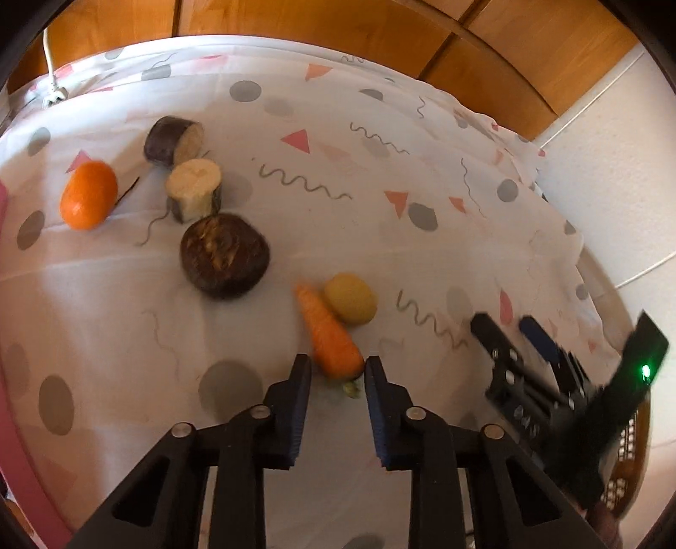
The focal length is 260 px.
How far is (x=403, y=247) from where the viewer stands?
176mm

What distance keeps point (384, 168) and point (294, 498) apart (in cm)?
24.0

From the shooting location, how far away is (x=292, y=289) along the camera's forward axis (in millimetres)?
134

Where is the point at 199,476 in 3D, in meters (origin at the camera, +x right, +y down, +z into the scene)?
(-0.042, 0.060, 0.052)

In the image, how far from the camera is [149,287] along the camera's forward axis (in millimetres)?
104

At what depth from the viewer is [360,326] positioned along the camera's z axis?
0.458ft

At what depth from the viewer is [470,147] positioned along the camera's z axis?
28.7 centimetres

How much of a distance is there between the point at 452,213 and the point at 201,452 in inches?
9.69

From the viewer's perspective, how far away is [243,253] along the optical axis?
0.363 feet

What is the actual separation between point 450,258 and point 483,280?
0.041m

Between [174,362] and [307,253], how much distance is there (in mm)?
91

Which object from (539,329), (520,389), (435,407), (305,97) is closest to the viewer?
(520,389)

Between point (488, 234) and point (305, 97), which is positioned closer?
point (305, 97)

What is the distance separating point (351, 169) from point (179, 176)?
12.7 cm

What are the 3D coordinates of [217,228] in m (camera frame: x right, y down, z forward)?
(-0.054, -0.022, 0.108)

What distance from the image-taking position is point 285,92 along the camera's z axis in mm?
203

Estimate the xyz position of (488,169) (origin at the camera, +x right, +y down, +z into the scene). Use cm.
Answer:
(16.8, -12.2, 24.3)

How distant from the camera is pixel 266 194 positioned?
155 mm

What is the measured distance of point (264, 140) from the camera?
0.175 m

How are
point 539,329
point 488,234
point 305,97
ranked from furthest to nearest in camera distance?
point 488,234
point 305,97
point 539,329

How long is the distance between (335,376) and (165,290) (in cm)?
9.3

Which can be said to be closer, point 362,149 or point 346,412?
point 346,412

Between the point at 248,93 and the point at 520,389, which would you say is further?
the point at 248,93
